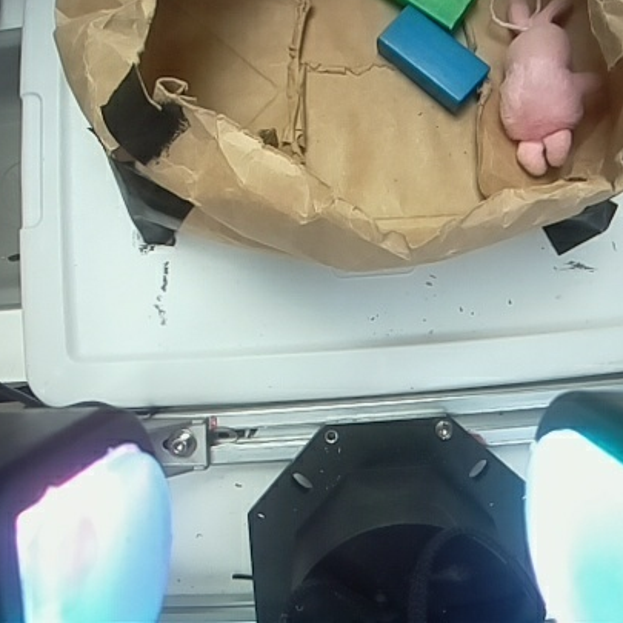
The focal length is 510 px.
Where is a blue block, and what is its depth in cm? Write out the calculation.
Pixel: (416, 45)
Edges: (391, 24), (472, 91)
Span in pixels = sqrt((472 - 391)^2 + (91 - 24)^2) = 105 px
Real span: about 6.1 cm
Depth = focal length * real span / span in pixels = 510 * 6.1 / 105 = 29.6 cm
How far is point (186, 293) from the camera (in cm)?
29.2
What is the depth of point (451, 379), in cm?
28.5
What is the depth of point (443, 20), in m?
0.29
